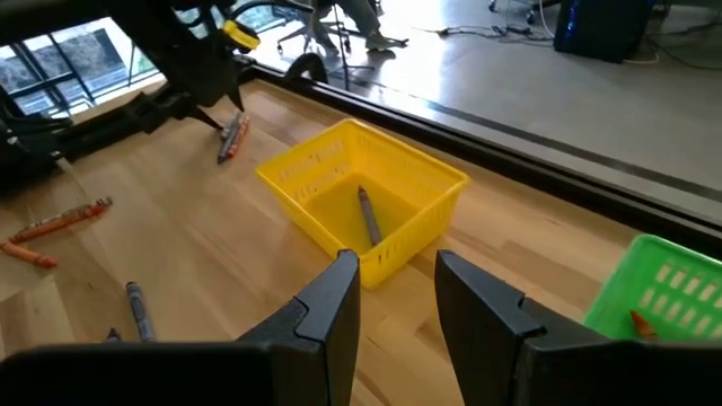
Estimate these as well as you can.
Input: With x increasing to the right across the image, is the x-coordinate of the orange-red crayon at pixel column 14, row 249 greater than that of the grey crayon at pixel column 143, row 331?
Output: no
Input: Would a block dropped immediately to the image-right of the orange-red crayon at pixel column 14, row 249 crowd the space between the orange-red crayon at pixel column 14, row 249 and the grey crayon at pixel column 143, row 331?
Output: yes
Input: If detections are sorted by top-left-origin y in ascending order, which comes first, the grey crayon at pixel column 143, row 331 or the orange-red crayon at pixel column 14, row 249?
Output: the orange-red crayon
